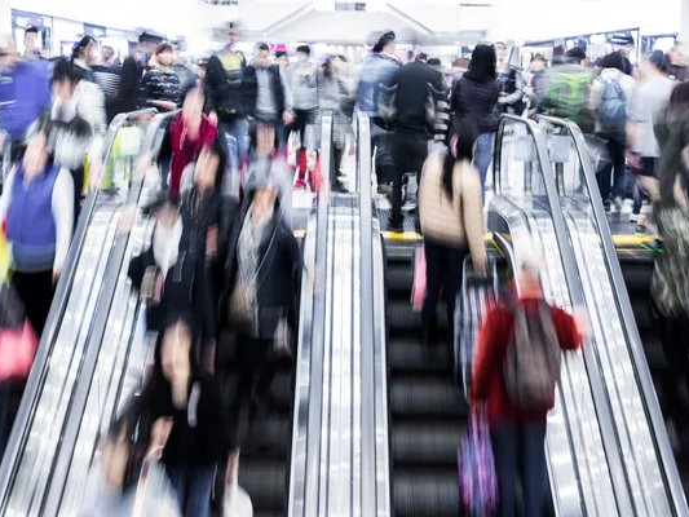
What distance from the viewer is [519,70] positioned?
12.1 m

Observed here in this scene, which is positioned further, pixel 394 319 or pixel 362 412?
pixel 394 319

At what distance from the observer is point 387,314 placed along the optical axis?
6.39m

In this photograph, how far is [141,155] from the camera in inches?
275

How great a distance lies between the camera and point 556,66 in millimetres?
8594

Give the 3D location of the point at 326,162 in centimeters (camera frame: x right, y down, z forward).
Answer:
(-14, -73, 689)

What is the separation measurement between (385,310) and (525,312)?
2.16m

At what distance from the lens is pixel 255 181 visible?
5590mm

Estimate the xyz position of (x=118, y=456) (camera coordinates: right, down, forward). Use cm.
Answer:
(-97, 85, 390)

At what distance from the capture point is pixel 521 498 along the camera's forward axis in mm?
5383

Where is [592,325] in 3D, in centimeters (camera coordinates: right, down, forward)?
(165, 44, 604)

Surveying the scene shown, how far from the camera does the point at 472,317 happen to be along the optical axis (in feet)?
19.5

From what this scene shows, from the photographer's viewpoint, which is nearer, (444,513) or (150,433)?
(150,433)

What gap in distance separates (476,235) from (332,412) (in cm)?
139

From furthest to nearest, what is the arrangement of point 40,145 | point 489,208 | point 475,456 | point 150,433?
point 489,208 > point 40,145 > point 475,456 > point 150,433

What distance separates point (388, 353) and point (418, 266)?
0.87 m

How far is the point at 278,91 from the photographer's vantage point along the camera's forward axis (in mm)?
9237

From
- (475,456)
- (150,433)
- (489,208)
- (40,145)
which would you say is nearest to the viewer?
(150,433)

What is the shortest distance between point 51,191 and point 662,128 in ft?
12.9

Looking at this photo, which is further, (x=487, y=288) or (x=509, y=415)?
(x=487, y=288)

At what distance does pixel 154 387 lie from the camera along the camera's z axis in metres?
4.08

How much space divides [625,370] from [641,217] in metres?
2.92

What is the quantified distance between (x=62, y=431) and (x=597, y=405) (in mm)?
3110
